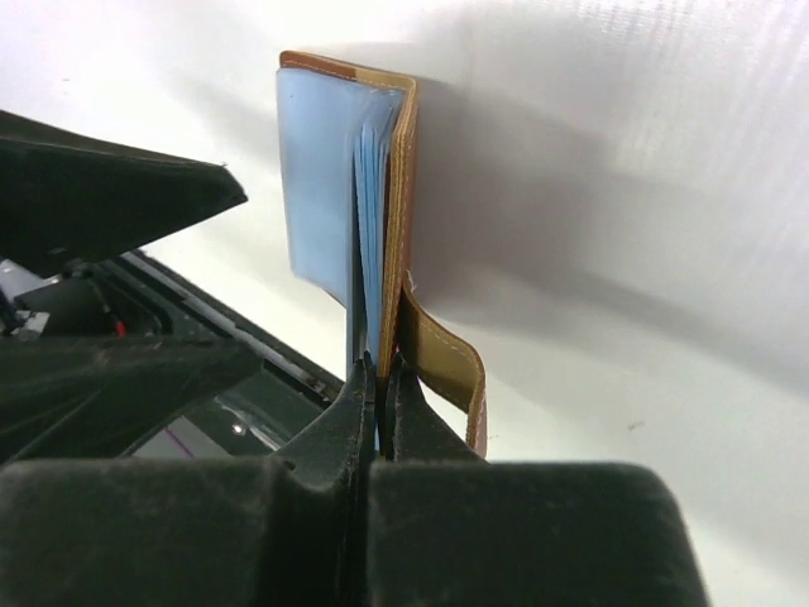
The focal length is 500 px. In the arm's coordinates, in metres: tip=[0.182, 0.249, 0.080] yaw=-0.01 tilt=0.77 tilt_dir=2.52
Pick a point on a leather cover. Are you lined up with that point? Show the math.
Leather cover: pixel (448, 363)
Where the gripper would land if it went straight down: (495, 296)
Offset right in the image ≈ 0.028 m (measured parallel to the ground, though from here the point appears left of the landing spot)
Offset up in the image ≈ 0.020 m (measured parallel to the ground, though from here the point appears below the landing spot)
Image right, in the arm's axes = (cos(yaw), sin(yaw)) = (cos(-0.01), sin(-0.01)) = (1.000, -0.010)
Image up, in the arm's axes = (-sin(yaw), cos(yaw)) = (0.010, 1.000)
Move = offset right × image right + offset up × image up = 0.028 × (1.000, -0.010) + 0.020 × (0.010, 1.000) = (0.028, 0.020) m
Goal = tip + move = (0.182, 0.249) + (0.028, 0.020) = (0.210, 0.269) m
Distance to move = √(0.028² + 0.020²) = 0.034 m
Lined up (within 0.02 m)? 0.034 ≥ 0.02, so no
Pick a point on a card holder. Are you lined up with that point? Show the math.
Card holder: pixel (346, 116)
Where the gripper would land if it went straight down: (495, 296)
Offset right in the image ≈ -0.060 m
Offset up in the image ≈ 0.065 m
Image right, in the arm's axes = (cos(yaw), sin(yaw)) = (cos(-0.01), sin(-0.01)) = (1.000, -0.010)
Image up, in the arm's axes = (-sin(yaw), cos(yaw)) = (0.010, 1.000)
Move = offset right × image right + offset up × image up = -0.060 × (1.000, -0.010) + 0.065 × (0.010, 1.000) = (-0.059, 0.066) m
Goal = tip + move = (0.182, 0.249) + (-0.059, 0.066) = (0.123, 0.315) m
Distance to move = √((-0.059)² + 0.066²) = 0.089 m
Lined up (within 0.02 m)? 0.089 ≥ 0.02, so no
